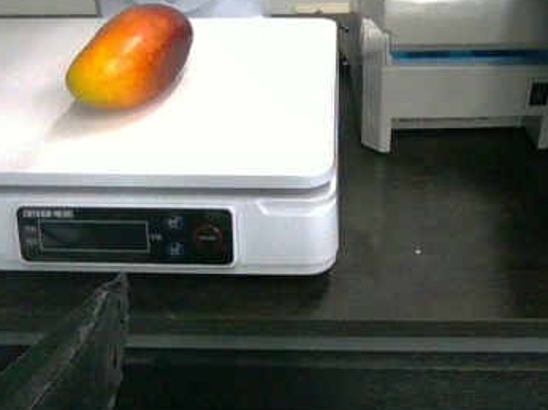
Taking depth into account, what's the distance between the surface at <512, 345> and the surface at <48, 136>? approx. 32.4 centimetres
What's farther from the viewpoint: the surface at <346, 344> or the surface at <56, 369>? the surface at <346, 344>
From this vantage point, how far off is the surface at <425, 254>? approx. 44.2 centimetres
Does the gap between the lens and the surface at <48, 136> exceed 25 centimetres? Yes or no? yes
Could you tell me how far apart the surface at <425, 254> and the surface at <56, 369> really are? approx. 38.4 centimetres
Tell which is farther away: the surface at <209, 247> or the surface at <34, 360>. the surface at <209, 247>
Is the surface at <512, 345> at less than 22 centimetres from the camera? Yes or no? no
How far from the surface at <34, 360> is the surface at <209, 247>? approx. 30.6 centimetres
